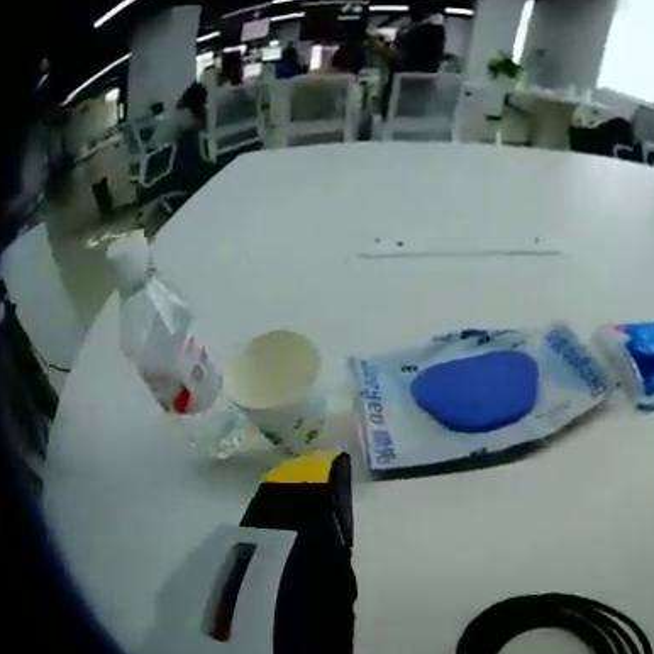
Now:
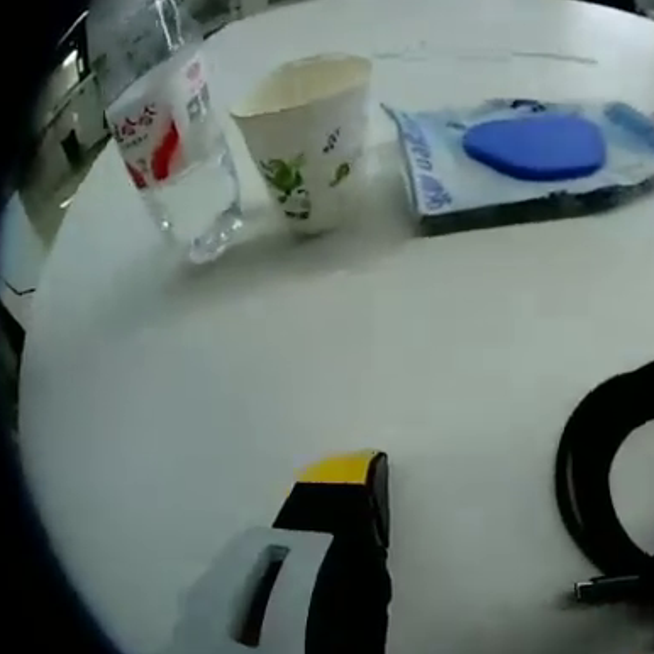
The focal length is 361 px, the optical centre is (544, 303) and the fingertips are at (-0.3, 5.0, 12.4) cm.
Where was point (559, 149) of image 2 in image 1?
[493, 398]
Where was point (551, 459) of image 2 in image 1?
[454, 650]
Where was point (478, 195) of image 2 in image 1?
[418, 451]
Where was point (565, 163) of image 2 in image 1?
[495, 413]
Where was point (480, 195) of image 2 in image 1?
[420, 451]
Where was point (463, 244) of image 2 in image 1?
[407, 492]
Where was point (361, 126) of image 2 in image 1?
[319, 406]
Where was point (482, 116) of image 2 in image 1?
[432, 355]
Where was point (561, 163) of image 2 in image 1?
[492, 414]
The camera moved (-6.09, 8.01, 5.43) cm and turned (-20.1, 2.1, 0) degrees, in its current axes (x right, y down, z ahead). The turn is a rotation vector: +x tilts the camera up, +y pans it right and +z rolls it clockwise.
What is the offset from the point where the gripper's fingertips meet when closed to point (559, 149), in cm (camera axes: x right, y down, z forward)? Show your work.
Match in image 1: (493, 398)
Lens distortion: too large to triangulate
Depth by eye: about 23.0 cm
Right of the camera: about 1.0 cm
Down from the camera: about -10.4 cm
From the fingertips = (right, down, depth) - fingertips = (1.0, -10.4, 23.0) - (-0.3, 5.0, 12.4) = (1.3, -15.4, 10.6) cm
If I closed now, would that point be between the fingertips? no
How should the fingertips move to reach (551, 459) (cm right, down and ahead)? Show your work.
Match in image 1: (454, 650)
Lens distortion: too large to triangulate
Depth by eye: about 13.5 cm
Right of the camera: about 0.3 cm
Down from the camera: about 6.3 cm
From the fingertips = (right, down, depth) - fingertips = (0.3, 6.3, 13.5) - (-0.3, 5.0, 12.4) = (0.6, 1.3, 1.1) cm
If I closed now, would that point be between the fingertips? maybe
